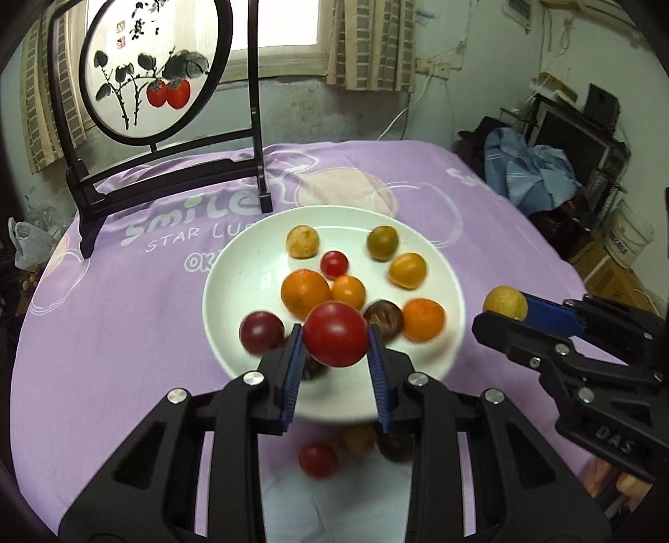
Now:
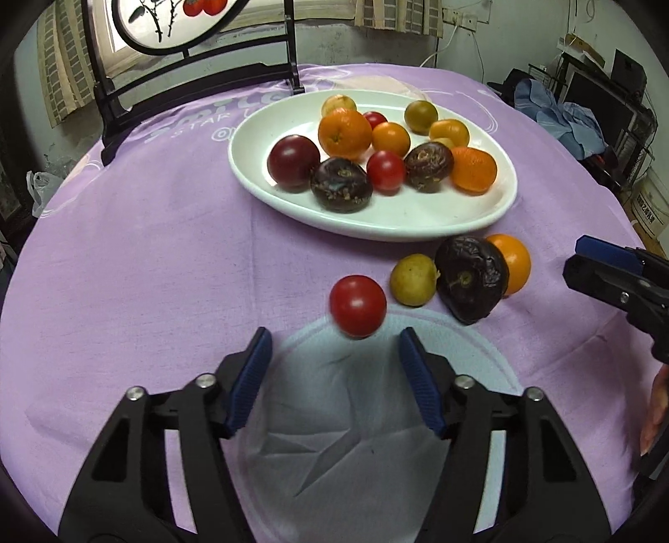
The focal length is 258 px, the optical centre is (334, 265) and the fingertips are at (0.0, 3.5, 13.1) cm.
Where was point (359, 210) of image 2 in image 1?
[319, 379]
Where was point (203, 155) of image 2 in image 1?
[178, 285]
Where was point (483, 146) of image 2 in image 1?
[435, 286]
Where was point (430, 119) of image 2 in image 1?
[391, 248]
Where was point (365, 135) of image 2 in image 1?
[323, 299]
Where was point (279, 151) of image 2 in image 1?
[249, 327]
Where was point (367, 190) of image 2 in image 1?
[324, 367]
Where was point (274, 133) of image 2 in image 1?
[242, 271]
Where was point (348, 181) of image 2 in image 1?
[308, 364]
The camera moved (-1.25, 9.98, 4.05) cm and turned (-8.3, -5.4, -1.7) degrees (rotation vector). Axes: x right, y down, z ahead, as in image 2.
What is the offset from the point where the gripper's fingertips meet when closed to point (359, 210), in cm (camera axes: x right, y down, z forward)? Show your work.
Match in image 1: (319, 379)
Lens distortion: too large to triangulate
Estimated depth: about 17.3 cm
Right of the camera = (x - centre x) * depth / focal length = (359 - 334) * 17.3 / 258 = 1.7 cm
Down from the camera = (y - centre y) * depth / focal length = (210 - 265) * 17.3 / 258 = -3.7 cm
From the fingertips = (right, down, depth) - fingertips = (1.7, -3.7, 17.3) - (0.0, 3.5, 13.1) = (1.7, -7.2, 4.2) cm
Between the fingers? no
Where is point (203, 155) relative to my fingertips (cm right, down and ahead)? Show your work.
Match in image 1: (178, 285)
Lens distortion: too large to triangulate
Estimated depth: about 23.0 cm
Right of the camera: about -13.8 cm
Down from the camera: about -11.6 cm
From the fingertips = (right, down, depth) - fingertips = (-13.8, -11.6, 23.0) - (0.0, 3.5, 13.1) = (-13.8, -15.1, 9.9) cm
Between the fingers? no
